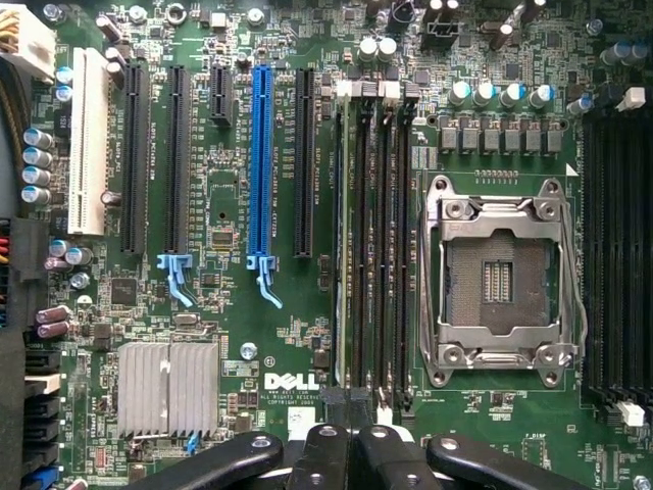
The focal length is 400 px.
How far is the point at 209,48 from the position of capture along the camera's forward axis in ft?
0.656

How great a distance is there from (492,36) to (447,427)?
0.650 ft

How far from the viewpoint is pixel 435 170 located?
20.0 cm

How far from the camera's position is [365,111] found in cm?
18.9

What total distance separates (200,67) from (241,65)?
0.067ft

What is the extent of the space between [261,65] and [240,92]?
0.017 meters

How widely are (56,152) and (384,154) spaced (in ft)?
0.531

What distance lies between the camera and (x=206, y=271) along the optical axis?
19.7cm

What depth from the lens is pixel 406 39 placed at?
0.661 feet

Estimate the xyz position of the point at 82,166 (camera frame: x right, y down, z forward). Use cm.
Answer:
(-11.3, -3.8, 18.5)

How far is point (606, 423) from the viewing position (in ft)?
0.609

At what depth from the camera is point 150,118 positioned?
0.198 metres

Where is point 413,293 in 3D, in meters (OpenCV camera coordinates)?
(0.043, 0.021, 0.197)

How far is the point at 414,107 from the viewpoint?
0.187 meters

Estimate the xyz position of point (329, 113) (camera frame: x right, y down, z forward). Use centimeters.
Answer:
(0.2, -6.8, 20.0)

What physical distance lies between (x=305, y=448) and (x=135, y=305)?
0.137 m

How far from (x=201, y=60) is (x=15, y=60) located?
3.18 inches

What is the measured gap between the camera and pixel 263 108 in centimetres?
19.2
